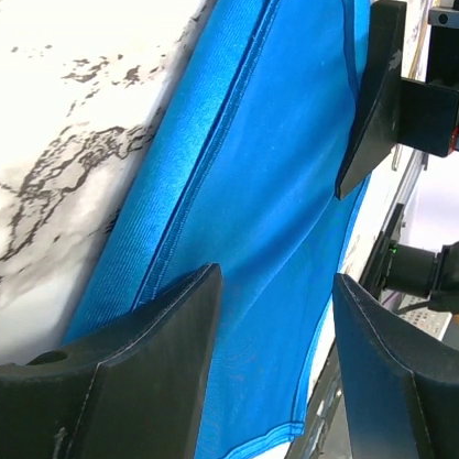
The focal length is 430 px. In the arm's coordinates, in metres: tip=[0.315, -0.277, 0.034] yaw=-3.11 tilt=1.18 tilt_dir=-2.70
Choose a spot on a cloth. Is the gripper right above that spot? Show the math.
Cloth: pixel (232, 189)
Spot straight below the gripper: (222, 269)
Error right in the picture ≈ 0.012 m
Error up in the picture ≈ 0.026 m
Picture right, in the arm's axes = (cos(yaw), sin(yaw)) = (cos(-3.11), sin(-3.11)) = (-1.000, -0.032)
Picture up, in the arm's axes = (-sin(yaw), cos(yaw)) = (0.032, -1.000)
Move = error right * picture right + error up * picture up = 0.012 * (-1.000, -0.032) + 0.026 * (0.032, -1.000) = (-0.011, -0.026) m
Target = tip + move = (0.315, -0.277) + (-0.011, -0.026) = (0.304, -0.303) m
Distance to move = sqrt((-0.011)^2 + (-0.026)^2) = 0.028 m
Lined up (within 0.02 m)? 0.028 >= 0.02, so no
